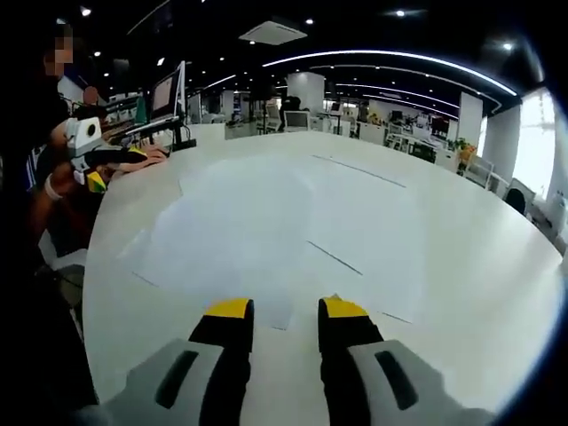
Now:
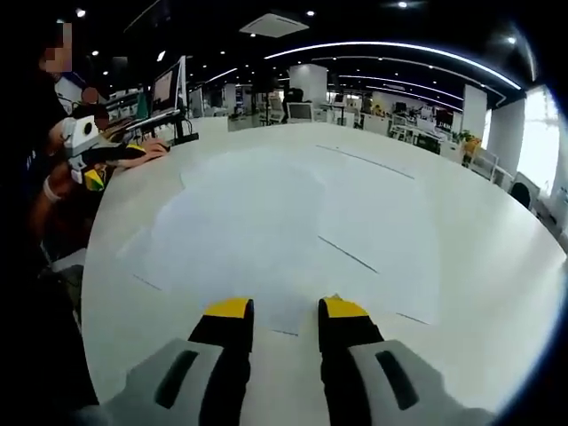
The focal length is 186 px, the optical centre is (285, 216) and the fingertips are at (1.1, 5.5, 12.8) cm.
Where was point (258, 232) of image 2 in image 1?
[253, 238]
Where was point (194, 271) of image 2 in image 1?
[192, 272]
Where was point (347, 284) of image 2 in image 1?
[338, 286]
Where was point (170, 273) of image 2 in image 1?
[170, 274]
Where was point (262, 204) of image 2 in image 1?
[257, 211]
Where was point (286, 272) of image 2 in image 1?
[279, 274]
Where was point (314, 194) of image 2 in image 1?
[306, 202]
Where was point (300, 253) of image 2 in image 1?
[292, 257]
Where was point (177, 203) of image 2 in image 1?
[176, 208]
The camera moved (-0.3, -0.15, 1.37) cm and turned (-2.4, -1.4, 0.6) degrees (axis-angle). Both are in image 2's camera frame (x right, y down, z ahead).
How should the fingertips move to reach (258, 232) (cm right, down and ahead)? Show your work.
In image 1: (253, 238)
Lens distortion: small
Without the rotation = (253, 238) rotated by (2.4, 1.4, -0.6) degrees = (258, 230)
Parallax in y = 230 - 232 = -2 px, too small to triangulate
Depth ≈ 19.4 cm
Right of the camera = (x - centre x) · depth / focal length = (258 - 285) · 19.4 / 186 = -2.8 cm
Down from the camera = (y - centre y) · depth / focal length = (232 - 216) · 19.4 / 186 = 1.7 cm
From the fingertips = (right, down, depth) - fingertips = (-2.8, 1.7, 19.4) - (1.1, 5.5, 12.8) = (-3.9, -3.8, 6.6) cm
If I closed now, would that point be between the fingertips? no
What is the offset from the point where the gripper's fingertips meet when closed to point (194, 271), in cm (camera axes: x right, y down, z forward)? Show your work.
In image 1: (192, 272)
Lens distortion: too large to triangulate
Depth ≈ 14.8 cm
Right of the camera ≈ -8.2 cm
Down from the camera ≈ 4.9 cm
From the fingertips = (right, down, depth) - fingertips = (-8.2, 4.9, 14.8) - (1.1, 5.5, 12.8) = (-9.3, -0.6, 2.0) cm
If I closed now, would that point be between the fingertips? no
